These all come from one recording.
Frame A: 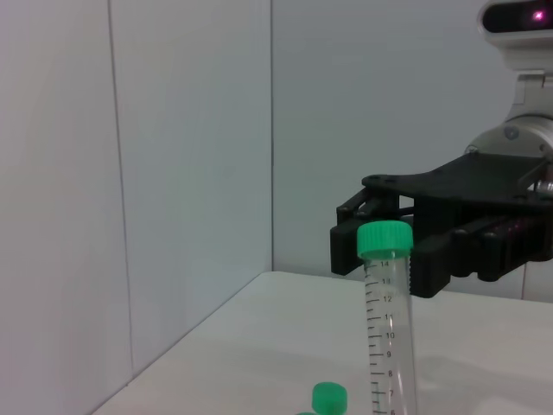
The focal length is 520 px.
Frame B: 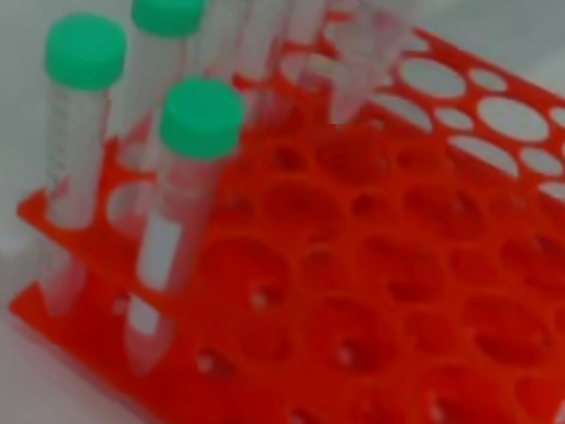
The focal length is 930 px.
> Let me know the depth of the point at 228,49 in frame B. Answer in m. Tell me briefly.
About 0.310 m.
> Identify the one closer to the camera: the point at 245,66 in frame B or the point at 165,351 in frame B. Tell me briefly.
The point at 165,351 in frame B, it seems.
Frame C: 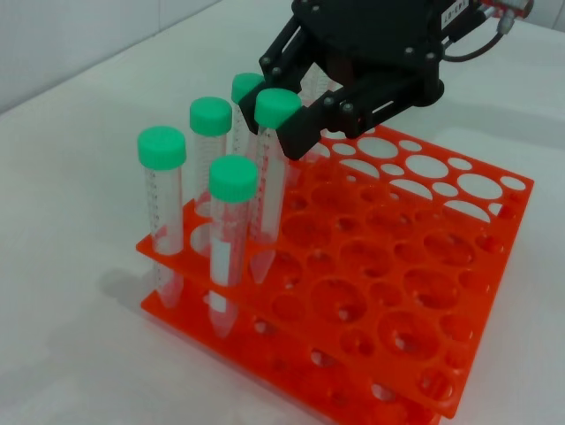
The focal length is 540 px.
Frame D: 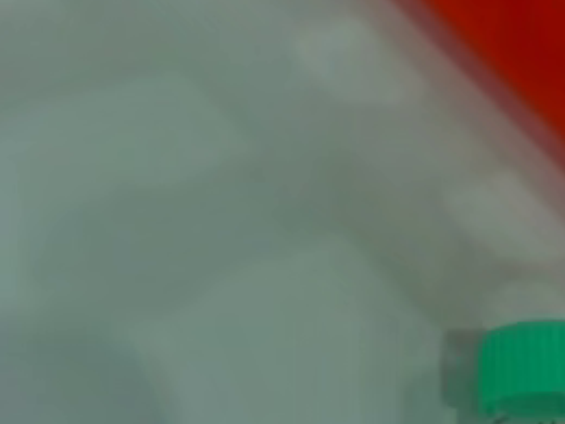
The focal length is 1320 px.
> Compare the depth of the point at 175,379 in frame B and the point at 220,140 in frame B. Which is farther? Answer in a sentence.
It's the point at 175,379 in frame B.
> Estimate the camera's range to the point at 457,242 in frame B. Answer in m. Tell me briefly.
About 0.306 m.
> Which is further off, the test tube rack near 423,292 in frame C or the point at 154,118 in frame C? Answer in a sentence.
The point at 154,118 in frame C is further.
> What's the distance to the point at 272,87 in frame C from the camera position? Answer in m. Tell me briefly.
Approximately 0.261 m.
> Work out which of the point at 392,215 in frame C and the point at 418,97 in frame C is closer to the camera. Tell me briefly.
Going with the point at 418,97 in frame C.
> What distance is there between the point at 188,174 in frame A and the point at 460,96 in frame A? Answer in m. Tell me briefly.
Around 0.383 m.
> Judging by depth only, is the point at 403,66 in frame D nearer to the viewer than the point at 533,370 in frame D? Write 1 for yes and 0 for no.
0
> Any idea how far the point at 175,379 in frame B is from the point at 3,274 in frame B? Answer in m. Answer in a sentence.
That's roughly 0.074 m.
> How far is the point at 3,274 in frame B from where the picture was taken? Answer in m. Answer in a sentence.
The point at 3,274 in frame B sits about 0.319 m away.
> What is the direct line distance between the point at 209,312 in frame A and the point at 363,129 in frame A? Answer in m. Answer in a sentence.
My estimate is 0.341 m.
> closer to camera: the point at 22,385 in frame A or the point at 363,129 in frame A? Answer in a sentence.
The point at 22,385 in frame A is the nearer one.
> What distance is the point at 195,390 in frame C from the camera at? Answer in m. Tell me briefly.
0.270 m from the camera.
